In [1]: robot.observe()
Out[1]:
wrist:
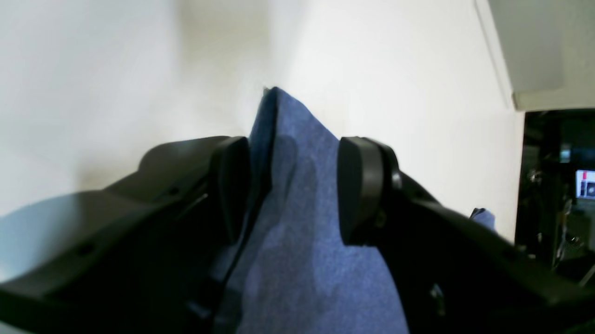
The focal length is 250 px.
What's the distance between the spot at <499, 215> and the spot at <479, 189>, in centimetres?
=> 13.3 cm.
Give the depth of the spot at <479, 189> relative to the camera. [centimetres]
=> 35.9 cm.
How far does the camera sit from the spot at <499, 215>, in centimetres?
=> 43.8 cm.
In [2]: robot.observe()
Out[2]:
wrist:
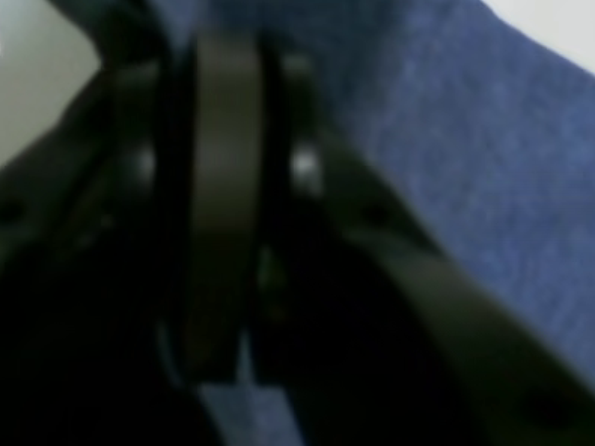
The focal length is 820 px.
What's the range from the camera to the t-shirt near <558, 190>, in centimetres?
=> 19.7 cm.
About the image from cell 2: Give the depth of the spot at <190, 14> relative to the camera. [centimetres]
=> 12.4 cm.
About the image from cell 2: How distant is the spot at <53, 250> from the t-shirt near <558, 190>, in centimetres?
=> 14.1 cm.
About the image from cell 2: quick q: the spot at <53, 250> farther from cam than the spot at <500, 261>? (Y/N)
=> N.
